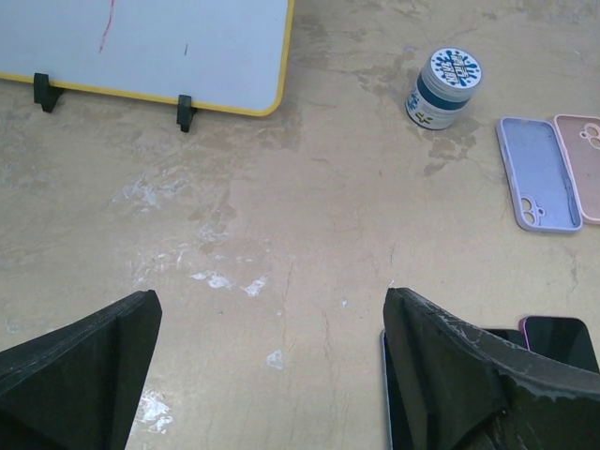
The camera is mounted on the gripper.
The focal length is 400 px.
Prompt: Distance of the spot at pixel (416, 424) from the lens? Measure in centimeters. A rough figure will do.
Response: 12

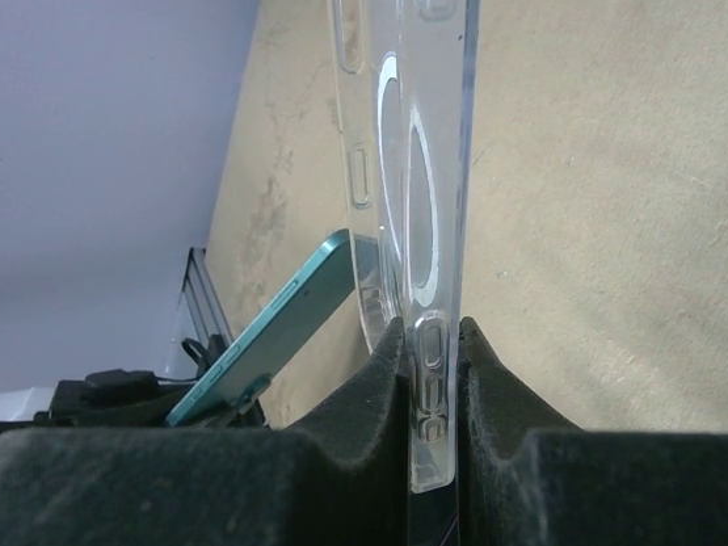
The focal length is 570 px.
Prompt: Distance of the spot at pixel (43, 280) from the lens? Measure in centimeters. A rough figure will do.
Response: 73

